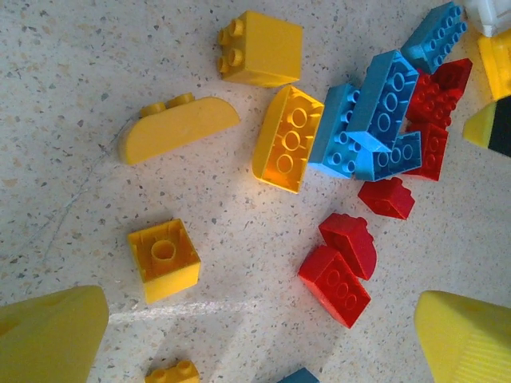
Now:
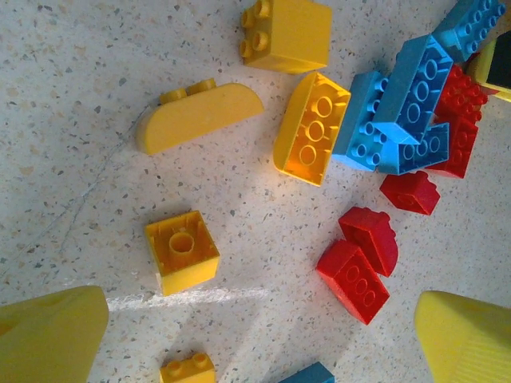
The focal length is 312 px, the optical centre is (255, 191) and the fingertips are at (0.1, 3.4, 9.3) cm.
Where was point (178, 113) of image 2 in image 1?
[158, 125]
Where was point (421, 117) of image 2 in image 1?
[392, 126]
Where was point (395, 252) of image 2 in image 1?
[374, 256]
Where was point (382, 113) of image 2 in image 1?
[355, 123]
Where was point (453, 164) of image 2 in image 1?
[426, 168]
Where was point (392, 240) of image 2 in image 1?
[370, 245]
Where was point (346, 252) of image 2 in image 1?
[327, 257]
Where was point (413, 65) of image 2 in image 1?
[382, 78]
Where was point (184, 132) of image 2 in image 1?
[165, 143]
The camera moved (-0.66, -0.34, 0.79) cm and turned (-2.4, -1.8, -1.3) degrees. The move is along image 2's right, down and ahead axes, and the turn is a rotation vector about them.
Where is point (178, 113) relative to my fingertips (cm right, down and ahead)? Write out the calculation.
Same point in image 1: (158, 125)
Lens distortion: small
Without the rotation = (158, 125) rotated by (2.4, 1.8, 1.3) degrees = (169, 110)
Disparity in x = 169 - 178 = -9 px, too small to triangulate
Depth ≈ 14.1 cm
Right of the camera = (x - centre x) * depth / focal length = (178 - 255) * 14.1 / 312 = -3.5 cm
Down from the camera = (y - centre y) * depth / focal length = (113 - 191) * 14.1 / 312 = -3.5 cm
Offset = (right, down, depth) - fingertips = (-3.5, -3.5, 14.1) - (0.1, 3.4, 9.3) = (-3.6, -6.9, 4.8) cm
Between the fingers? no
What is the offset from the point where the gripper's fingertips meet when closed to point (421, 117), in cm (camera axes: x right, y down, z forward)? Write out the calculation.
Same point in image 1: (392, 126)
Lens distortion: small, but the shift is too small to rely on once the turn is undone
Depth ≈ 21.0 cm
Right of the camera = (x - centre x) * depth / focal length = (421 - 255) * 21.0 / 312 = 11.2 cm
Down from the camera = (y - centre y) * depth / focal length = (117 - 191) * 21.0 / 312 = -5.0 cm
Offset = (right, down, depth) - fingertips = (11.2, -5.0, 21.0) - (0.1, 3.4, 9.3) = (11.1, -8.4, 11.7) cm
Between the fingers? no
